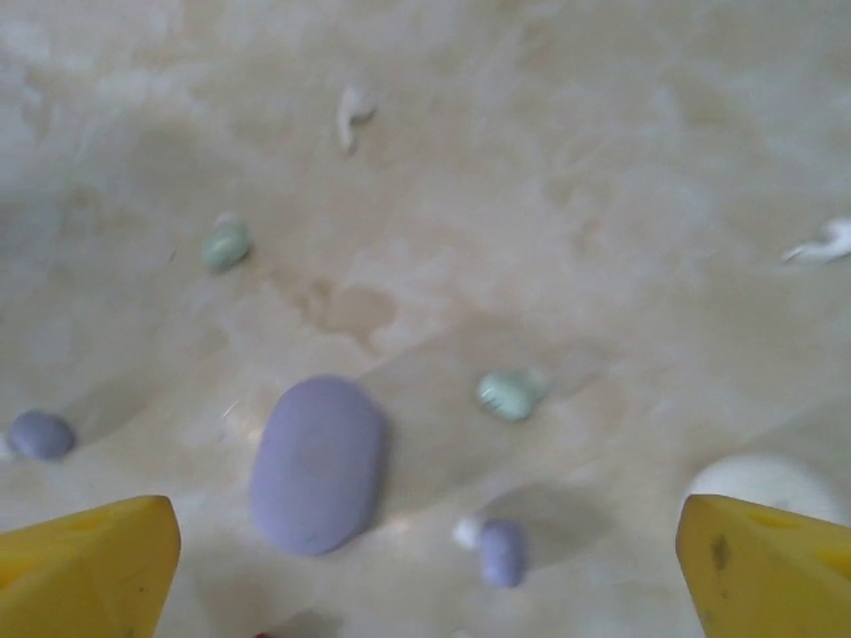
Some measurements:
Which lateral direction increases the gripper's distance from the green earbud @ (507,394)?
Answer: left
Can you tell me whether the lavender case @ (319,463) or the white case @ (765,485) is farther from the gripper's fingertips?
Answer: white case
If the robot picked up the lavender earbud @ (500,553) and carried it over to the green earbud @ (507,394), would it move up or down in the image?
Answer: up
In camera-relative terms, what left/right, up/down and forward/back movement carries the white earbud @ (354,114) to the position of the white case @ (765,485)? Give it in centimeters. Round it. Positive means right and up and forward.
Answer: (+15, -15, -9)
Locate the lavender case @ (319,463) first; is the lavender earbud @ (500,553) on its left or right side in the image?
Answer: right
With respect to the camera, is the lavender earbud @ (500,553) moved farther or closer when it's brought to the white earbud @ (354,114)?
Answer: farther
